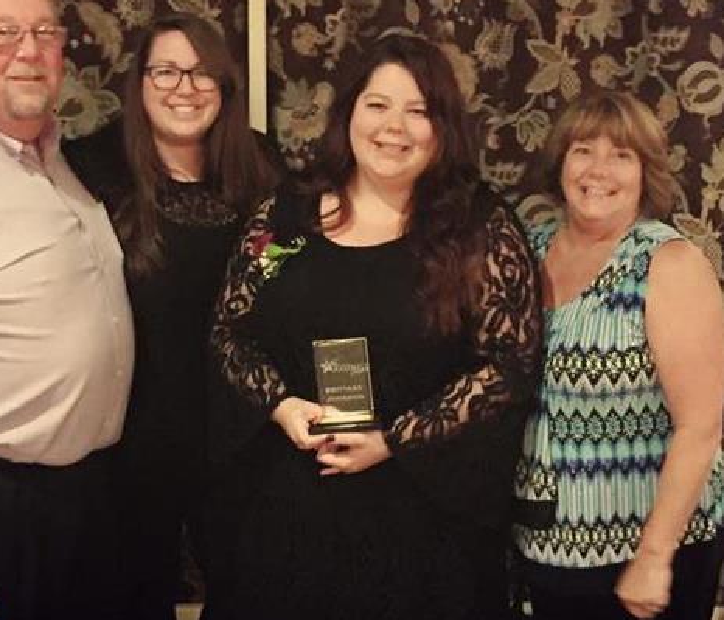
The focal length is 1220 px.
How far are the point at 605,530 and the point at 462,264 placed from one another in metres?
0.47

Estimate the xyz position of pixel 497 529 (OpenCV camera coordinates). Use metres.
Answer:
(0.21, 0.34, 1.92)

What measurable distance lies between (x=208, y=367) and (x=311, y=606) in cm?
40

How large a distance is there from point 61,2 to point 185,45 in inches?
9.2

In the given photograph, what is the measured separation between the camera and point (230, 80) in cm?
193

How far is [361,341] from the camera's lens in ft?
6.03

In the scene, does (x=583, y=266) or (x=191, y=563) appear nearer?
(x=583, y=266)

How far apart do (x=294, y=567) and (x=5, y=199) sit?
2.31 feet

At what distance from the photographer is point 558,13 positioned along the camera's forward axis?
6.62ft

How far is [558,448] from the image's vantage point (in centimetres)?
190

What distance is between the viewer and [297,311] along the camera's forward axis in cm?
186

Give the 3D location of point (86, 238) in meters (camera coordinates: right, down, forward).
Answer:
(-0.41, -0.11, 1.83)

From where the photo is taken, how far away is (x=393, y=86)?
6.05 ft

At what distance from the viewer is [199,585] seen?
2249mm

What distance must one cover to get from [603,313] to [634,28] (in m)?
0.51

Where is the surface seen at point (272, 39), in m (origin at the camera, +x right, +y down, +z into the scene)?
(-0.15, -0.45, 2.04)

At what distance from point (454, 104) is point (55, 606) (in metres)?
0.99

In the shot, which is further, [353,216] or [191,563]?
[191,563]

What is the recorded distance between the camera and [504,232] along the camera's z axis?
1.88 m

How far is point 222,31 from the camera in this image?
201cm
